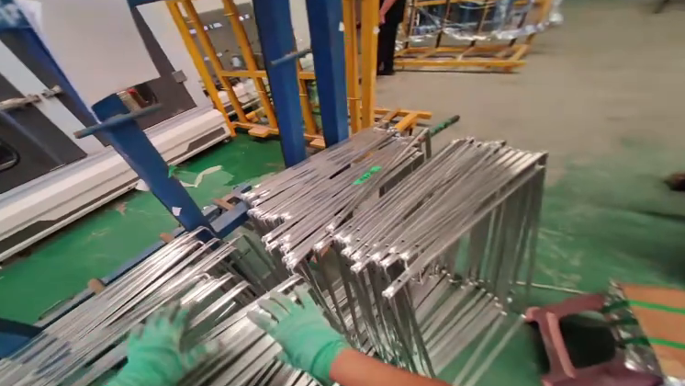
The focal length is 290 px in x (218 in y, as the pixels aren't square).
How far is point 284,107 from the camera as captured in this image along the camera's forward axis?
71.3 centimetres

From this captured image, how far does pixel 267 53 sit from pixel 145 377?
0.753 meters

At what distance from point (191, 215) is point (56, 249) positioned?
6.650 ft

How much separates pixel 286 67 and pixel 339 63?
0.500ft

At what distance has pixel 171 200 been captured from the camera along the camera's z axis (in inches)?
21.66

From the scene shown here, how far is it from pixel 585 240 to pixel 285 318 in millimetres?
2017

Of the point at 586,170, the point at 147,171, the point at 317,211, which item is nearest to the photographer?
the point at 147,171

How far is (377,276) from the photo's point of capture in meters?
0.583

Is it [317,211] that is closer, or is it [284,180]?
[317,211]

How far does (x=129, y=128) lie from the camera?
40.5 centimetres

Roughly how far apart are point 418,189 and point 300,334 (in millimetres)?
460

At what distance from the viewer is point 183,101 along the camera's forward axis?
80.37 inches

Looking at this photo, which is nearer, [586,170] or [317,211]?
[317,211]

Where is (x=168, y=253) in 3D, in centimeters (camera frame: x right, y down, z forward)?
(-37.9, 17.6, 56.9)

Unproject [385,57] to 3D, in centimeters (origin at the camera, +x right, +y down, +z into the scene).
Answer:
(40.6, -181.1, 307.5)

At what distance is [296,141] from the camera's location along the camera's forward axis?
0.816m

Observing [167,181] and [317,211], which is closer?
[167,181]

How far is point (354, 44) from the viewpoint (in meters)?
1.525

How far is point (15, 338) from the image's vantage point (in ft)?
1.361

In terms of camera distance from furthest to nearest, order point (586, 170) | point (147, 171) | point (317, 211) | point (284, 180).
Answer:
point (586, 170) → point (284, 180) → point (317, 211) → point (147, 171)

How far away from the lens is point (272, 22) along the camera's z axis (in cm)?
55.3

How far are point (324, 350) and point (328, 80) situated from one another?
747 mm

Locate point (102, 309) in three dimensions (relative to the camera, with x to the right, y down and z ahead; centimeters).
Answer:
(-45.6, 29.8, 47.4)
